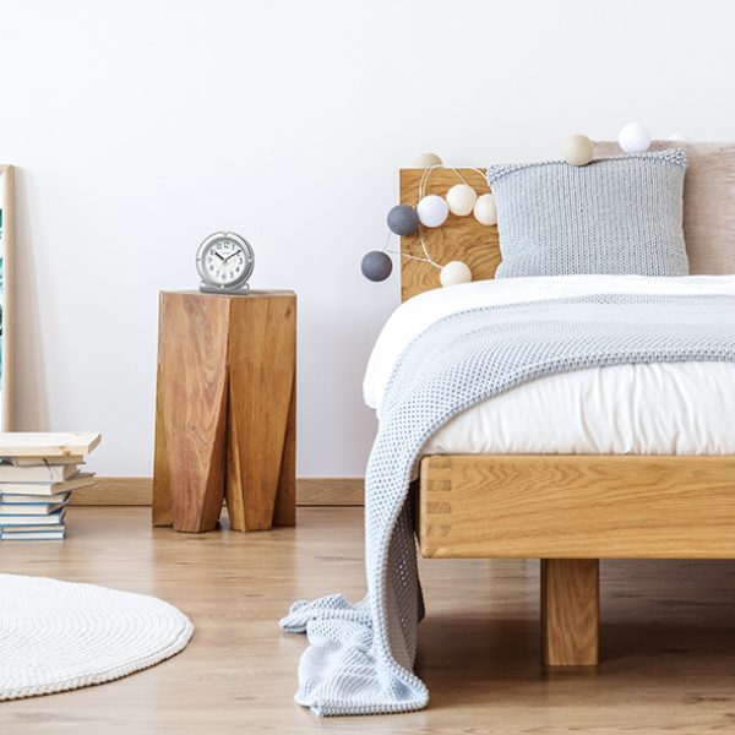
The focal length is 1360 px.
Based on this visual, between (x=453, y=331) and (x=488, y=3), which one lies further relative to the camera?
(x=488, y=3)

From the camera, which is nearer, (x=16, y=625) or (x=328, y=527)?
(x=16, y=625)

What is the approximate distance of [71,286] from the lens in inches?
147

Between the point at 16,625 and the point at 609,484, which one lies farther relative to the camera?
the point at 16,625

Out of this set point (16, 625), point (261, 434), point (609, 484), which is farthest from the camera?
point (261, 434)

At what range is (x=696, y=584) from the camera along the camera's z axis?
2750mm

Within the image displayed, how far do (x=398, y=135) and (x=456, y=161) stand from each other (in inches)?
6.9

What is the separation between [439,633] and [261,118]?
1.83 m

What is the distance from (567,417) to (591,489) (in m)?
0.10

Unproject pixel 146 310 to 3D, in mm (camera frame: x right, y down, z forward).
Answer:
(-610, -157, 3738)

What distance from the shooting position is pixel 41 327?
3738 millimetres

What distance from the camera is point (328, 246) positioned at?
12.3 ft

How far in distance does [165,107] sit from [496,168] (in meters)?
0.94

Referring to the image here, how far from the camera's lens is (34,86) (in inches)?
146

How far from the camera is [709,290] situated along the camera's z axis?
103 inches

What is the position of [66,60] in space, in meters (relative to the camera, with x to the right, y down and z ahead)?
(-0.82, -0.84, 3.70)

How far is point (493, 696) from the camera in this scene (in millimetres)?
1986

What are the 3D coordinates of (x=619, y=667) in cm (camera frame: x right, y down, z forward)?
(40, 47, 214)

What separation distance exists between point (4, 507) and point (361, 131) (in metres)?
1.40

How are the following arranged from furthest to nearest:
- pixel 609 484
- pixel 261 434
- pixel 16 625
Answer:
1. pixel 261 434
2. pixel 16 625
3. pixel 609 484

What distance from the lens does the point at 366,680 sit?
6.51 feet

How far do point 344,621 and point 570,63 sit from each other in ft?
6.57

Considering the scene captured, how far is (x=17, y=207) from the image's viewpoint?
12.2 ft
